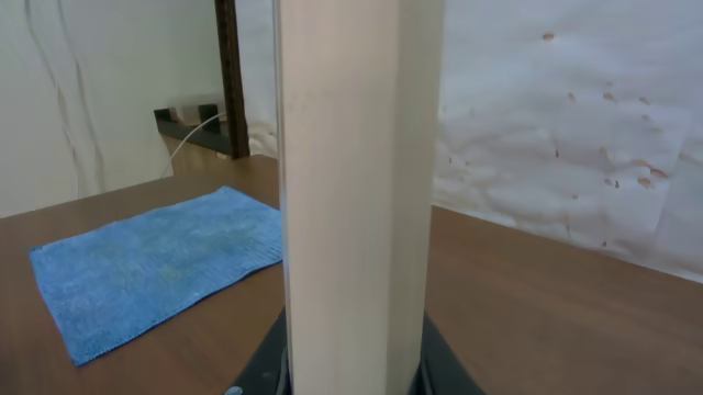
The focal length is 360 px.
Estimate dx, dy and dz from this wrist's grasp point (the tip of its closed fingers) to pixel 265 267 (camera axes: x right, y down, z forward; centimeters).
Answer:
(-10.4, 5.2, 34.6)

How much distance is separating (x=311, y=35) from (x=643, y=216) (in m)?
0.482

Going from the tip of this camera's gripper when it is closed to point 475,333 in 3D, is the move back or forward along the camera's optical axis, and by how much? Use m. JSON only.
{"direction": "forward", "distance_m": 0.227}

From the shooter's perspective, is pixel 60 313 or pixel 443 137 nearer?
pixel 60 313

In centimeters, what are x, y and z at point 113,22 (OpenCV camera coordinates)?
(-89.8, -68.0, 136.2)

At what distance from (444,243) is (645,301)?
213 millimetres

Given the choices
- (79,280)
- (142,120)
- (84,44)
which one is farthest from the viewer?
(142,120)

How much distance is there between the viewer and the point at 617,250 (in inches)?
16.69

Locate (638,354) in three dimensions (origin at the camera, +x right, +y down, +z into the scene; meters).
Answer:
(0.239, 0.128, 0.295)

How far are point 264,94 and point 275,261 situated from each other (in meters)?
0.539

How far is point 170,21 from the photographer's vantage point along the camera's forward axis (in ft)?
4.843

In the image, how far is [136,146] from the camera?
4.943 ft

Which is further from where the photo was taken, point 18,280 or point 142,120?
point 142,120

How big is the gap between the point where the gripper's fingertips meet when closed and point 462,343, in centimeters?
25.8

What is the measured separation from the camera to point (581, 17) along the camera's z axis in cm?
39.3

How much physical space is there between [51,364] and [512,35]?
0.601 metres

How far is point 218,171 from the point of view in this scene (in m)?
0.823

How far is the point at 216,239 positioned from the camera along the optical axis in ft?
1.680

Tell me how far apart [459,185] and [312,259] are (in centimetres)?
52.5

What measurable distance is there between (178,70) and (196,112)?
0.300 m

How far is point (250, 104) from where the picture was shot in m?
0.916

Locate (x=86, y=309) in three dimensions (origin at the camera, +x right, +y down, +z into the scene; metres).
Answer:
(-0.281, 0.117, 0.381)

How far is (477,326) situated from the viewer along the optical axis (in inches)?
13.20

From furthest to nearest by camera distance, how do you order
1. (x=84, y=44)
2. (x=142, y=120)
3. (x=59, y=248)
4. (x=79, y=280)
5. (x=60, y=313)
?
(x=142, y=120), (x=84, y=44), (x=59, y=248), (x=79, y=280), (x=60, y=313)

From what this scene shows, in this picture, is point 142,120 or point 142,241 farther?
point 142,120

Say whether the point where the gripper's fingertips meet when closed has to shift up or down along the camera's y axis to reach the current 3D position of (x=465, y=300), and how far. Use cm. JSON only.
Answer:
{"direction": "down", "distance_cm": 7.3}

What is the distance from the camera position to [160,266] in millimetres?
454
